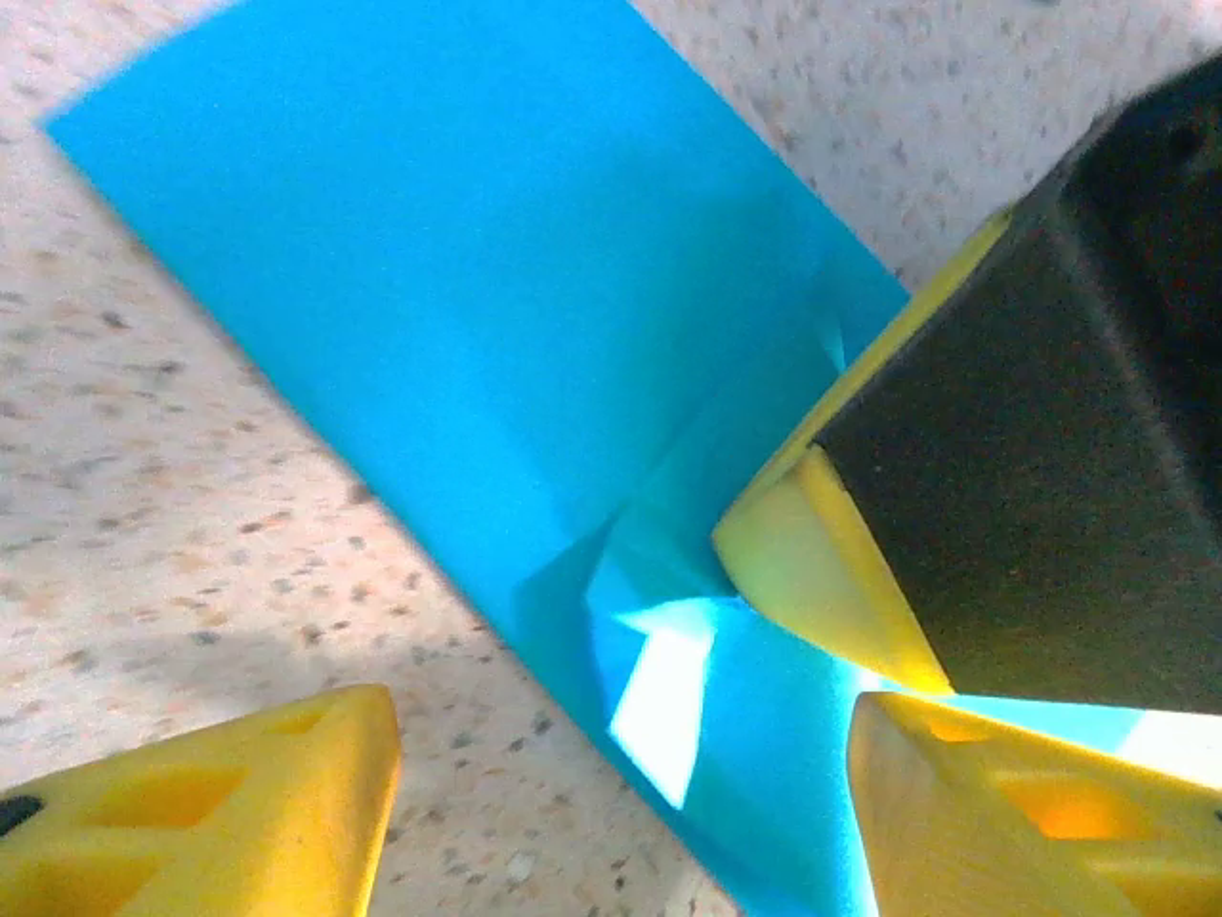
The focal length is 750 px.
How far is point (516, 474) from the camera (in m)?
0.124
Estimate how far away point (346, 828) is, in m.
0.079
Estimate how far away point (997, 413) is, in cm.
7.6
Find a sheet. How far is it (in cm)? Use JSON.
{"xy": [480, 287], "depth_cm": 12.9}
